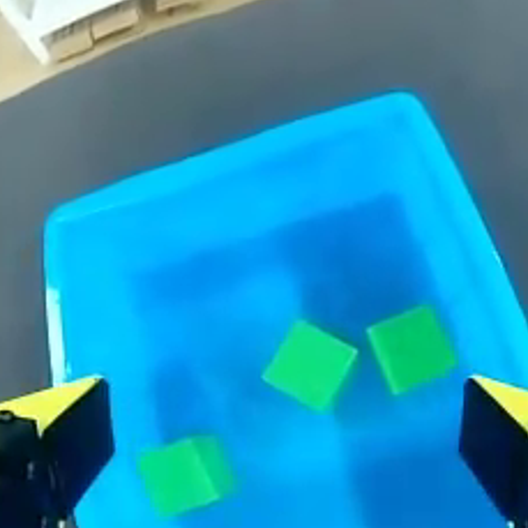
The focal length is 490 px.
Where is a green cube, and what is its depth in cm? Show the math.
Location: (312, 367)
Endpoints: (279, 348), (342, 383)
Size in pixels = √((342 - 279)² + (383 - 348)²) = 72 px
Physical size ≈ 2.9 cm
Depth = focal length × physical size / size in pixels = 490 × 2.9 / 72 = 19.7 cm
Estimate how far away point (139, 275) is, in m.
0.245
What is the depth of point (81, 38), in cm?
141.3
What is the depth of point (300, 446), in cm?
20.3
